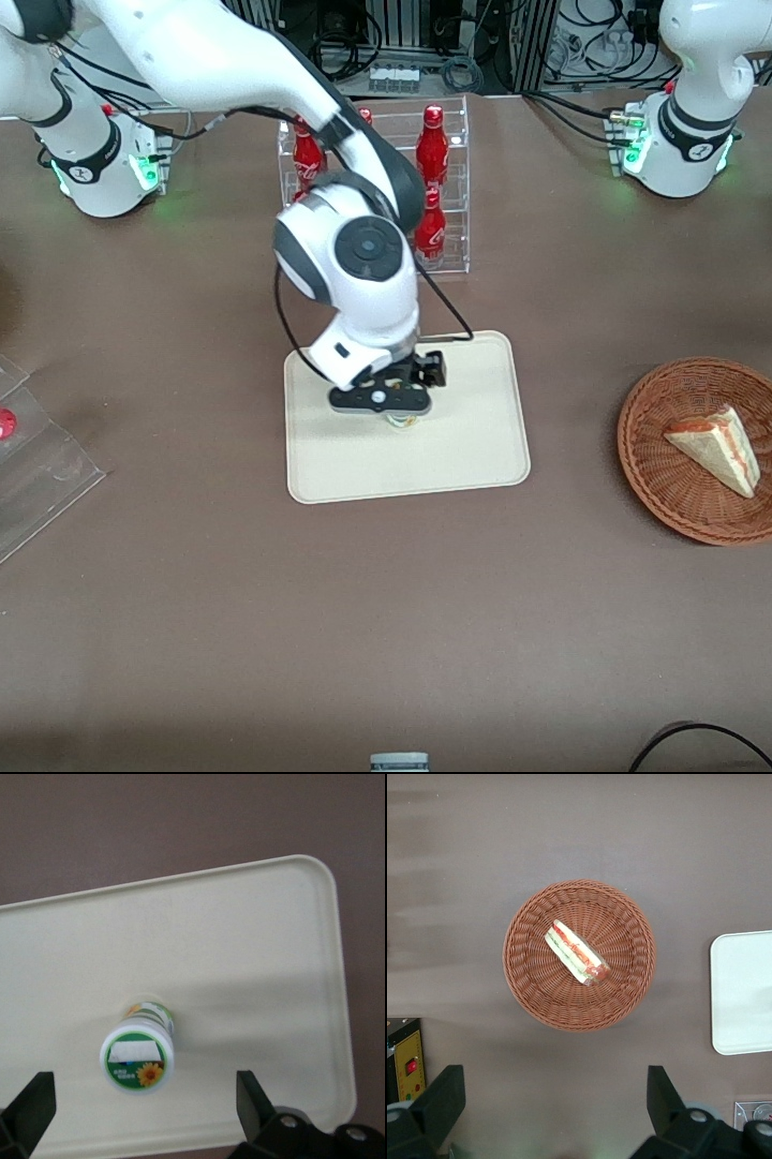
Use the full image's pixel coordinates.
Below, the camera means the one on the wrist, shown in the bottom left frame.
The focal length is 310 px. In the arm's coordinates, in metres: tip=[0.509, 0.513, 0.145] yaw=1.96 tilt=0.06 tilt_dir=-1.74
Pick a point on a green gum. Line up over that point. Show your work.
Green gum: pixel (138, 1055)
Where the gripper would land: (158, 1031)
Error right in the image: about -0.014 m
Error up in the image: about -0.017 m
Image right, in the arm's axes = (cos(yaw), sin(yaw)) = (cos(1.96), sin(1.96)) = (-0.379, 0.925)
Image up, in the arm's axes = (-sin(yaw), cos(yaw)) = (-0.925, -0.379)
Move = error right * image right + error up * image up = -0.014 * (-0.379, 0.925) + (-0.017) * (-0.925, -0.379) = (0.021, -0.007) m
New position = tip + move = (0.509, 0.513) + (0.021, -0.007) = (0.530, 0.506) m
Distance to move = sqrt(0.021^2 + (-0.007)^2) = 0.022 m
Lined up already (within 0.02 m)? 0.022 >= 0.02, so no
